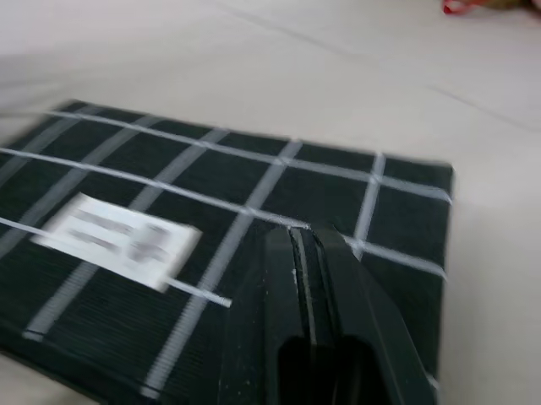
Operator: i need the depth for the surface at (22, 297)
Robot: 12 cm
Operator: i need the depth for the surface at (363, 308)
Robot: 6 cm
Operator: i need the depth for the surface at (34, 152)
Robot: 18 cm
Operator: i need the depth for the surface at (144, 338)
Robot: 10 cm
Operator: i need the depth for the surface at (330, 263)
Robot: 7 cm
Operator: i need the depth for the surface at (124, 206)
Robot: 14 cm
